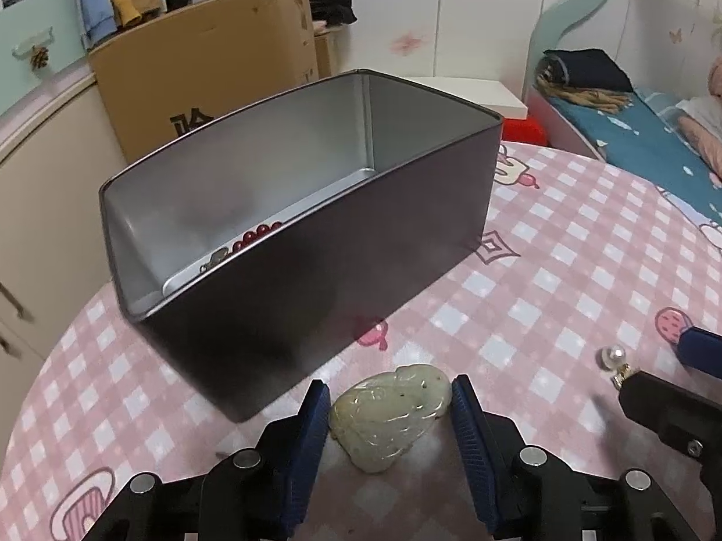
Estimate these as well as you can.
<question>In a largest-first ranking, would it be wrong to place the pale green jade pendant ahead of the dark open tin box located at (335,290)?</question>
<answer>Yes.</answer>
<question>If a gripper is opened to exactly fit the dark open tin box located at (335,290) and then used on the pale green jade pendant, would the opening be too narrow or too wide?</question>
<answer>Too wide.</answer>
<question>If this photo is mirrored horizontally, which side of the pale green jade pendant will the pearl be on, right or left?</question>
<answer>Left.</answer>
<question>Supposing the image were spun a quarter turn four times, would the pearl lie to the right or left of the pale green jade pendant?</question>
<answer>Right.</answer>
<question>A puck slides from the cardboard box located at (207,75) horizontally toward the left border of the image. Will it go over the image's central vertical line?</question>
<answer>No.</answer>
